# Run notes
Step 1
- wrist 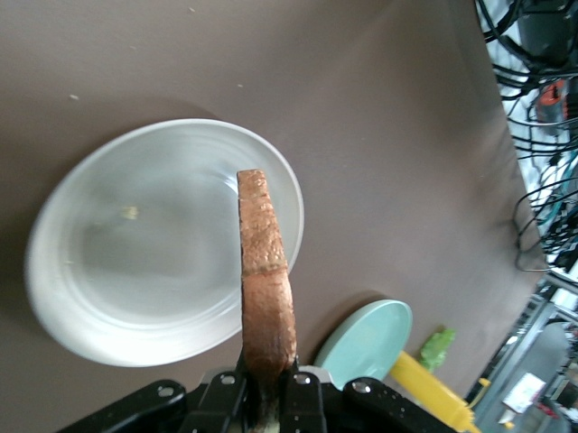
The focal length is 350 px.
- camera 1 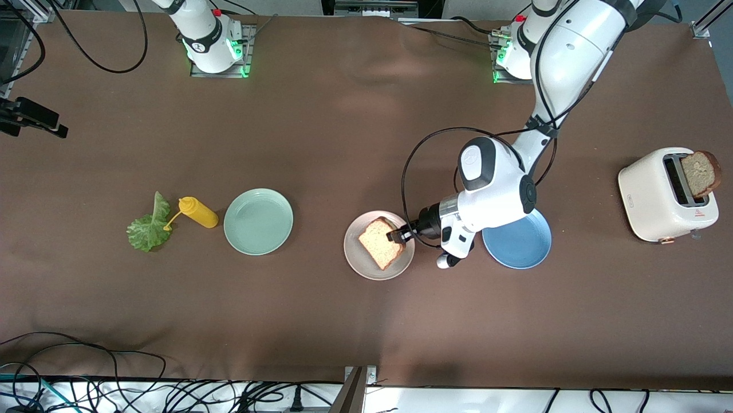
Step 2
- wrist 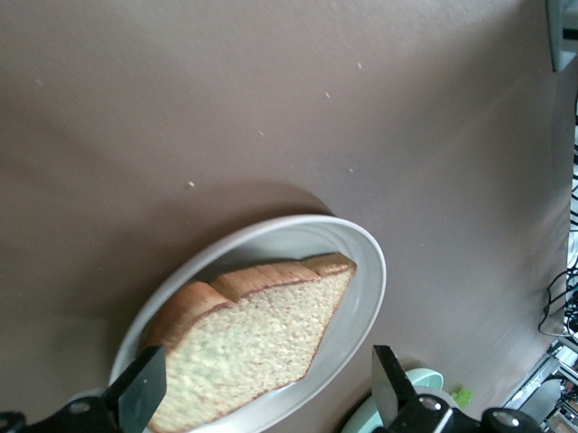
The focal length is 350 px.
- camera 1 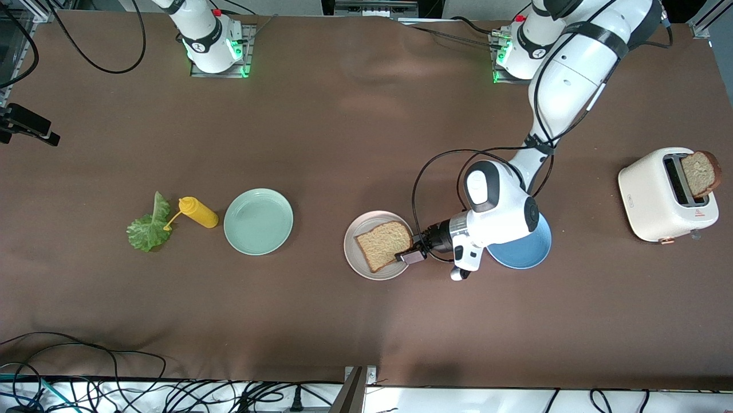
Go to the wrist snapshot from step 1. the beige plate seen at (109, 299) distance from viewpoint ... 0.250 meters.
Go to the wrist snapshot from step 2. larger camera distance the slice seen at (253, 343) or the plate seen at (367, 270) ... The plate.
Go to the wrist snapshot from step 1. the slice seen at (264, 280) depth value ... 0.122 meters.
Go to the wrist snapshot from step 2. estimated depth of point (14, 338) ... 0.163 meters.
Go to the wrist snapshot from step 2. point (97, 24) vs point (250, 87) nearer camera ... Point (97, 24).
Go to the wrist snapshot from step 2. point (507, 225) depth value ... 0.423 meters.
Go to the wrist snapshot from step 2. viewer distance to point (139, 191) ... 0.162 meters.
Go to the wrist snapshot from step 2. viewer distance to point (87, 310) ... 0.177 meters.
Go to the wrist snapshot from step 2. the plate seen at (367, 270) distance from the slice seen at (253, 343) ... 0.102 meters.
